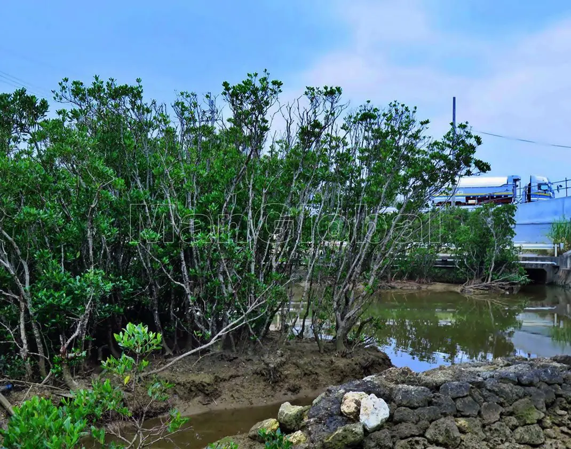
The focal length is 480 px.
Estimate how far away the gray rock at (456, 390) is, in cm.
428.5
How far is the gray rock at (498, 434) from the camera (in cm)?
410.2
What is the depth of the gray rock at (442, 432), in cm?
394.3
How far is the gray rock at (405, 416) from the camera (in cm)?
403.9
